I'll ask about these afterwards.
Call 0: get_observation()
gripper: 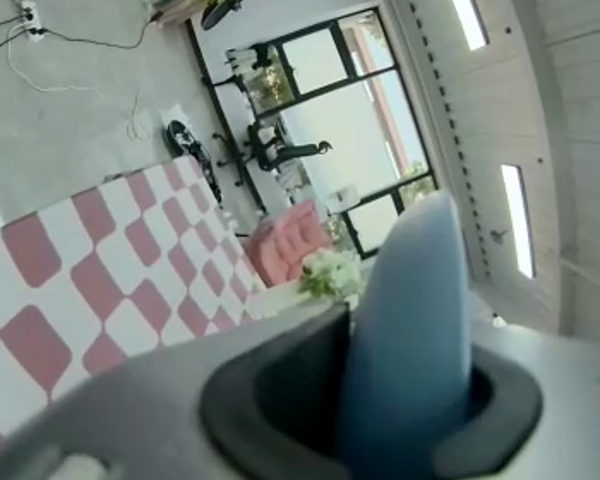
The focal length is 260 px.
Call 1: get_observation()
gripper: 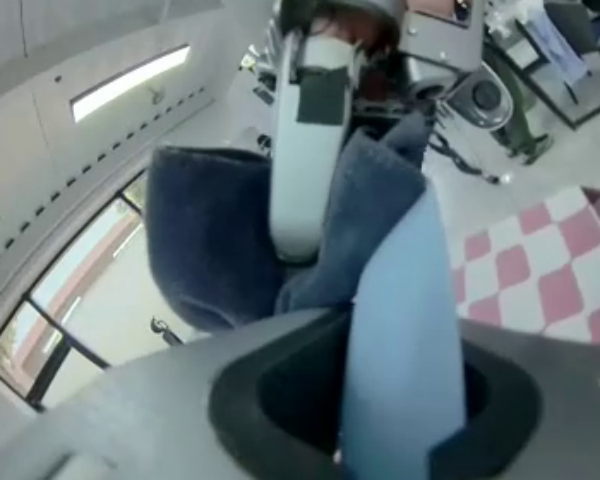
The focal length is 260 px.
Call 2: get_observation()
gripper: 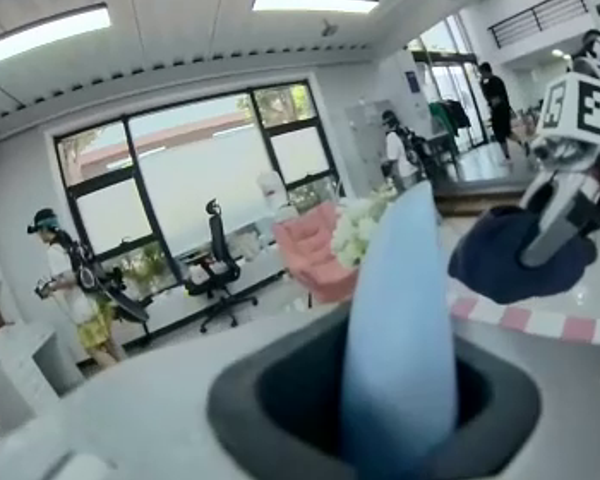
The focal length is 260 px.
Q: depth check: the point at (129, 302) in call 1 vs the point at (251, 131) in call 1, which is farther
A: point at (251, 131) in call 1
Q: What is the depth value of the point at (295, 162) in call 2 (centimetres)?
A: 369
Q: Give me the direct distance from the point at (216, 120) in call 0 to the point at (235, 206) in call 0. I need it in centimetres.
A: 117
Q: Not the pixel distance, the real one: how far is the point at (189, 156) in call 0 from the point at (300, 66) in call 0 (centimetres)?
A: 317
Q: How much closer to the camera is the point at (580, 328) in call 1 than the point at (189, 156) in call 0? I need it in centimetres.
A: 48
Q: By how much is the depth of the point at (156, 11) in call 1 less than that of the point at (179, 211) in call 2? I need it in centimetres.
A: 154
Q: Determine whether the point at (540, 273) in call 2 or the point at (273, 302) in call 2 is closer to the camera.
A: point at (540, 273) in call 2
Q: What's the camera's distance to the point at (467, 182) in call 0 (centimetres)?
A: 327
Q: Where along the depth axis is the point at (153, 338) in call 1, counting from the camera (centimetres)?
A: 302
